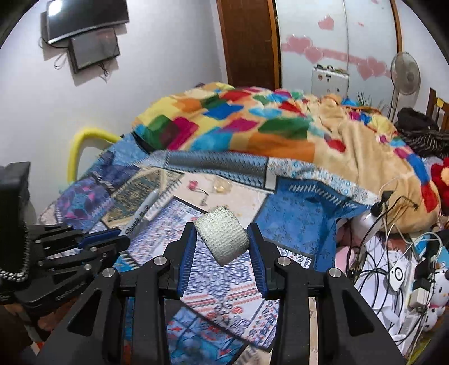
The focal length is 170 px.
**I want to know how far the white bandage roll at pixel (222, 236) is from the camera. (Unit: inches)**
That's 4.4 inches.

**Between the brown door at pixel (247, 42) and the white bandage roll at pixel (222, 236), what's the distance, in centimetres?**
Somewhere around 277.3 centimetres.

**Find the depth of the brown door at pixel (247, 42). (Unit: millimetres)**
The camera is 1857 millimetres from the brown door at pixel (247, 42).

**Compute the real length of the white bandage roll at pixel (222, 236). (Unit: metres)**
It's 0.038 metres long.

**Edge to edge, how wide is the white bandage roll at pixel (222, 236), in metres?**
That'd be about 0.027 metres.

